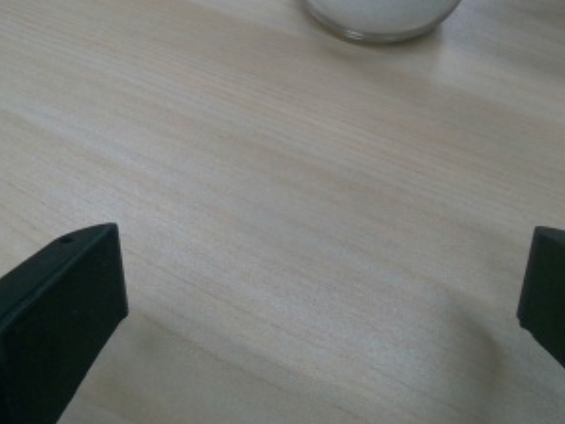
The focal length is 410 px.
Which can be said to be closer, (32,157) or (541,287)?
(541,287)

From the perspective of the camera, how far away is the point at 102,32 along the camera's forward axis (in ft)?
0.635

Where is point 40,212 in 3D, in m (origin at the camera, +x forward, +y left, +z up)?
(0.145, 0.086, 0.000)

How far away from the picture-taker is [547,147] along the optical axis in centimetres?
16.6

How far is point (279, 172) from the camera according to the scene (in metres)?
0.158

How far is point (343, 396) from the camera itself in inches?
4.74

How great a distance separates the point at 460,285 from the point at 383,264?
0.086 ft

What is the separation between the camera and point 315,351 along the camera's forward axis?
0.415ft

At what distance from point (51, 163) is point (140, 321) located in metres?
0.074

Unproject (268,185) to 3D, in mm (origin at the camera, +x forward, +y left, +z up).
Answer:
(155, 5, 10)

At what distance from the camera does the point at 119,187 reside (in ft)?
0.498

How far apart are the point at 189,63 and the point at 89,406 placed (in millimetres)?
141

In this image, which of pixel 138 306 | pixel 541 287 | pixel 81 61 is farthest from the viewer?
pixel 81 61

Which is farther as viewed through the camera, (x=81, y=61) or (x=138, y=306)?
(x=81, y=61)

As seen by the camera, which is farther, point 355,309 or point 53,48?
point 53,48

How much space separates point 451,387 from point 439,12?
0.160 meters

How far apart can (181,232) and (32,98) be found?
95 millimetres

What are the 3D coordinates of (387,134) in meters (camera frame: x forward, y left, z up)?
(0.168, -0.043, 0.032)

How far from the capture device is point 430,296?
5.34 inches

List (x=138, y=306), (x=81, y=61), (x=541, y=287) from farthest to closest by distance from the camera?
(x=81, y=61) → (x=138, y=306) → (x=541, y=287)

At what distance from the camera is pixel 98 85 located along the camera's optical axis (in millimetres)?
177

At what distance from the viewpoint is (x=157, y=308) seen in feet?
0.432

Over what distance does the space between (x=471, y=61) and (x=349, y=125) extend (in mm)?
73
